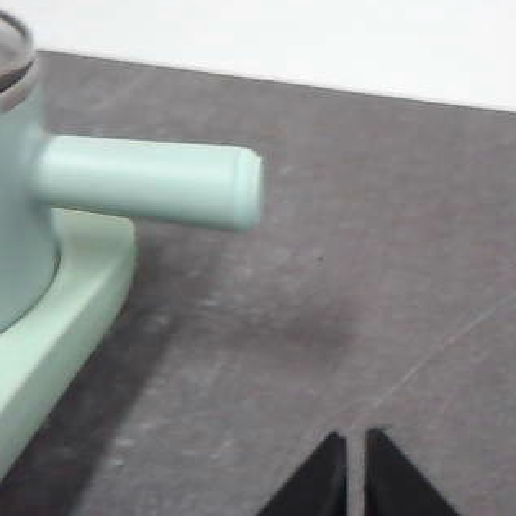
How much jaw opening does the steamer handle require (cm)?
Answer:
approx. 2.9 centimeters
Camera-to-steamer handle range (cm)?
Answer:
approx. 26.3 centimeters
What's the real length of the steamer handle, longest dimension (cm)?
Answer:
approx. 8.1 centimeters
